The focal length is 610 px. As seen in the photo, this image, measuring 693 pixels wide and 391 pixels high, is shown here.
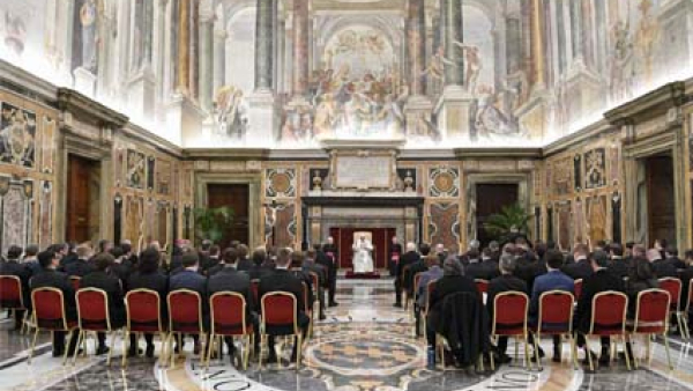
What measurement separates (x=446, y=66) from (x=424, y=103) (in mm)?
1473

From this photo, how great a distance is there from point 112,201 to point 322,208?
725 cm

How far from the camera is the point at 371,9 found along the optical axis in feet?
81.8

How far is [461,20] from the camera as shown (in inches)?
816

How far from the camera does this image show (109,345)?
8117mm

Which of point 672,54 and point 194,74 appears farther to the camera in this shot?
point 194,74

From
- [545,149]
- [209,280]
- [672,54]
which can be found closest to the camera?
[209,280]

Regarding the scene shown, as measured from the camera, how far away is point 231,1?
76.8 feet

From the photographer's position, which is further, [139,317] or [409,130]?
[409,130]

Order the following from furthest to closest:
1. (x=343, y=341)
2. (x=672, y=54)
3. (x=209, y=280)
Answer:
1. (x=672, y=54)
2. (x=343, y=341)
3. (x=209, y=280)

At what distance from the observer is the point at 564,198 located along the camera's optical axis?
1770 centimetres

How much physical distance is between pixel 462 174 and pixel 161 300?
1444cm

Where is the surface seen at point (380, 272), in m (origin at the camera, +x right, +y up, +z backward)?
(1.12, -2.52, -19.95)

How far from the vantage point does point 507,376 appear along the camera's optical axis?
21.1 feet

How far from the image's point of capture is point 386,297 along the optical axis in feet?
45.5

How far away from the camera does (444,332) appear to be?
6.46 meters

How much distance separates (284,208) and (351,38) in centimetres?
880

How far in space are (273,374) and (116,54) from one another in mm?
11249

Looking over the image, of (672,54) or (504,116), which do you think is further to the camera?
(504,116)

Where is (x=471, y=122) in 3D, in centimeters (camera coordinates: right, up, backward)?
(422, 247, -2047)

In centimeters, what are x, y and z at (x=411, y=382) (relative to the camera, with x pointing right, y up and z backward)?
(67, -191, -623)

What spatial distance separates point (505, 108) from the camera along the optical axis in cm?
2092

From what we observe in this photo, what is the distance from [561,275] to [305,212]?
13546 millimetres
